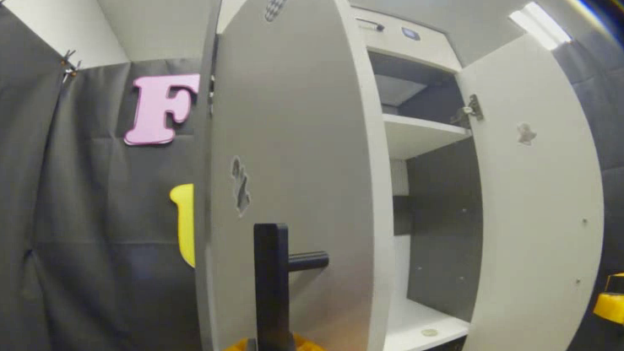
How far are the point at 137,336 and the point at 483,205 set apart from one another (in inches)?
43.30

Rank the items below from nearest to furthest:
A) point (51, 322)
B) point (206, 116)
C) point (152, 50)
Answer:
point (206, 116) < point (51, 322) < point (152, 50)

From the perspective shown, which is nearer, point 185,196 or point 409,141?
point 409,141

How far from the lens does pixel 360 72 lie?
0.12 meters

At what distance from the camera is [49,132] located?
62.2cm

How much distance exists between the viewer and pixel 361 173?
11.5 centimetres

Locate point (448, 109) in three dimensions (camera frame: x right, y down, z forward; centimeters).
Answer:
(32.8, -18.4, 56.8)

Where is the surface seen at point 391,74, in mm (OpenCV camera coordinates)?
(189, -264, 566)

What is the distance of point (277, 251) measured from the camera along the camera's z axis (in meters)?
0.11

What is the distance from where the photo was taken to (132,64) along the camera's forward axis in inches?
34.42

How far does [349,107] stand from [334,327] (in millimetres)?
120

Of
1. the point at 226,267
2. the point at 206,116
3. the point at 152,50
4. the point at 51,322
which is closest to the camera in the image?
the point at 226,267

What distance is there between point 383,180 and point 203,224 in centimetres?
26.0

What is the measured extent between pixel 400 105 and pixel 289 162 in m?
0.71

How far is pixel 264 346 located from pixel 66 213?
0.93 m

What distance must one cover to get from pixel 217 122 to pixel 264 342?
289mm

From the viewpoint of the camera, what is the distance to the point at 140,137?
807 millimetres

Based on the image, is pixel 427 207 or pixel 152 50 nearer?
pixel 427 207

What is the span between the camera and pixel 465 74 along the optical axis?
491mm

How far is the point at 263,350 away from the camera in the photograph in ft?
0.34

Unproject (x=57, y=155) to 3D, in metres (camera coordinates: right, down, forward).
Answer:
(-0.869, -0.119, 0.631)

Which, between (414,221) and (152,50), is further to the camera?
(152,50)

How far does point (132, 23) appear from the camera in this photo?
167.7 cm
